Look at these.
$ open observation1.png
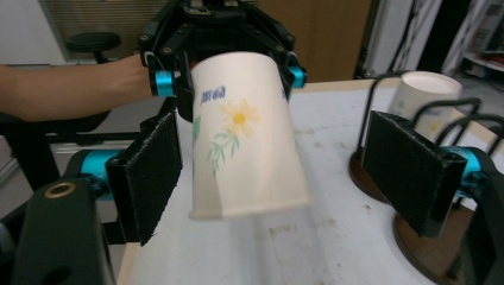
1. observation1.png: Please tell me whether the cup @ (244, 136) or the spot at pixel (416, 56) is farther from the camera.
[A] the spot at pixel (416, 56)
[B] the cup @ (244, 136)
[A] the spot at pixel (416, 56)
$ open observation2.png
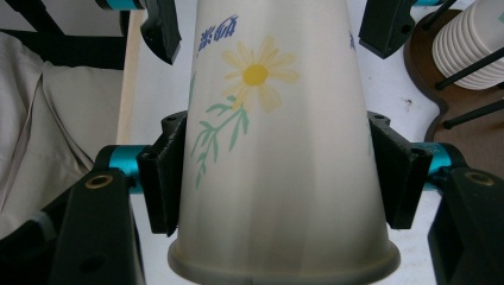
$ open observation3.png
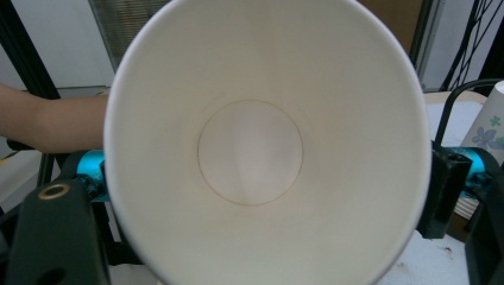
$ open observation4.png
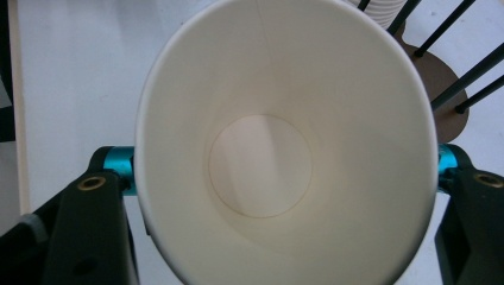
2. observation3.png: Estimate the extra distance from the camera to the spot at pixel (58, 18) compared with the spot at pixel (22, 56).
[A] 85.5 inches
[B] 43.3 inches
[B] 43.3 inches
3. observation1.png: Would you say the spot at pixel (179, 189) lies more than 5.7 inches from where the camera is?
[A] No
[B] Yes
[B] Yes
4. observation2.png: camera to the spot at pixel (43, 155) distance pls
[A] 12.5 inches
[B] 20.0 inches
[A] 12.5 inches
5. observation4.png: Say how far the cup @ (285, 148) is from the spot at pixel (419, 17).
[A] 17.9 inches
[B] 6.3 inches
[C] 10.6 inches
[C] 10.6 inches
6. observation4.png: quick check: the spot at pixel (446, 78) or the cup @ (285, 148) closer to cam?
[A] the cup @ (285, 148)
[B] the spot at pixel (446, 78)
[A] the cup @ (285, 148)
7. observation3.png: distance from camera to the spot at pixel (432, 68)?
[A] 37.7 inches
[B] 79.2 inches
[B] 79.2 inches
